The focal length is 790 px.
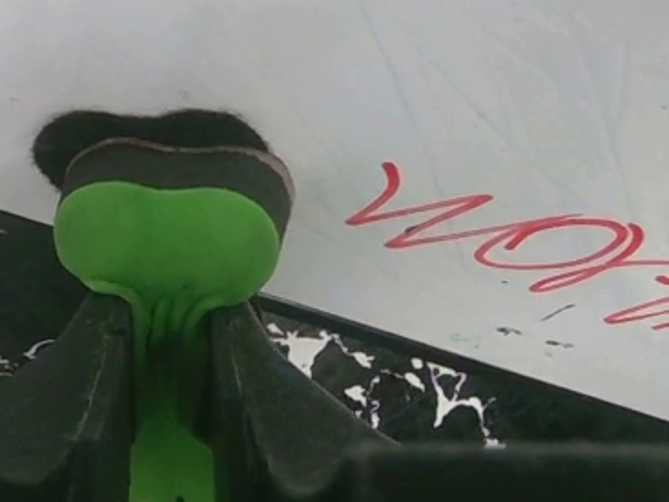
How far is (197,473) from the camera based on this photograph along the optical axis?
0.447 feet

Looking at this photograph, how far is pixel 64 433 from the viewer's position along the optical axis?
2.97 inches

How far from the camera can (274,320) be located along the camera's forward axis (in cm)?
17.4

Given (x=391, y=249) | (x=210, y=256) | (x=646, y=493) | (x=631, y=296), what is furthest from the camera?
(x=631, y=296)

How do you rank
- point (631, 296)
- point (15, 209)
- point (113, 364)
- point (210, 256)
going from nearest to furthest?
point (113, 364) < point (210, 256) < point (15, 209) < point (631, 296)

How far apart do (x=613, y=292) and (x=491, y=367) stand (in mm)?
32

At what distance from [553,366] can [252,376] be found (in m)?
0.122

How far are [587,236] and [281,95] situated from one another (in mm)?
73

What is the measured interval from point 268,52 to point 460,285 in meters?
0.070

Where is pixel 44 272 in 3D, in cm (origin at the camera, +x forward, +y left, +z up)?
(15.4, 5.9, -0.5)

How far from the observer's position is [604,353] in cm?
20.4

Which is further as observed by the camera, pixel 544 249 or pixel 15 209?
pixel 544 249

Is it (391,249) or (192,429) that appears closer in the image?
(192,429)

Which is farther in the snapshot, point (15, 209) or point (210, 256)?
point (15, 209)

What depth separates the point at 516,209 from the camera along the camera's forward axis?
16.8 centimetres

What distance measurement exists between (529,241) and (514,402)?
48mm

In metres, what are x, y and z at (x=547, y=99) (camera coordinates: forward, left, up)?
(0.152, -0.038, 0.028)

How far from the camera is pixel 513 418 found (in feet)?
0.670

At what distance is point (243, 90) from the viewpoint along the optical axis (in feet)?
0.477

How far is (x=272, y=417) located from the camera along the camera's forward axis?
0.085 metres

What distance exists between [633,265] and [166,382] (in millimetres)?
109

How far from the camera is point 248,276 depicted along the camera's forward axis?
0.409ft

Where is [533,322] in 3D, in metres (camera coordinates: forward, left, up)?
(0.193, -0.044, -0.016)
